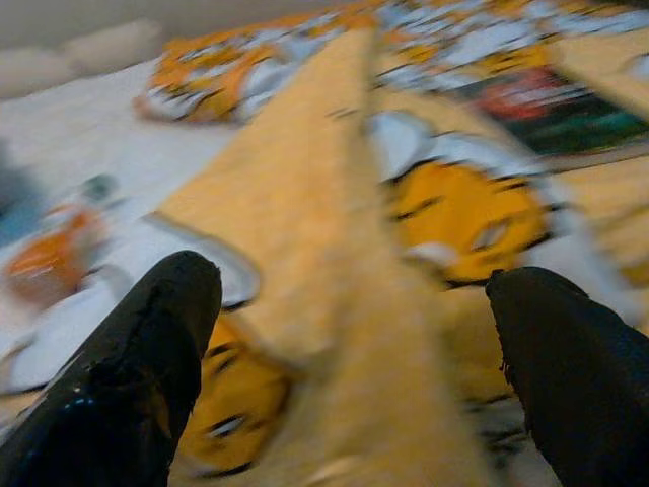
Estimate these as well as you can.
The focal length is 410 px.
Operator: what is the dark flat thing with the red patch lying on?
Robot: on the yellow patterned blanket
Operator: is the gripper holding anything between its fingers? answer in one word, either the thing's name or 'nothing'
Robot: nothing
Operator: What's the distance between the book at [548, 107] and the point at [594, 69] in m?
Robot: 0.126
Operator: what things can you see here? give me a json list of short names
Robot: ["yellow cartoon-print blanket", "white sheet", "dark flat item with a red patch", "orange item", "pale cushions", "black gripper fingers"]
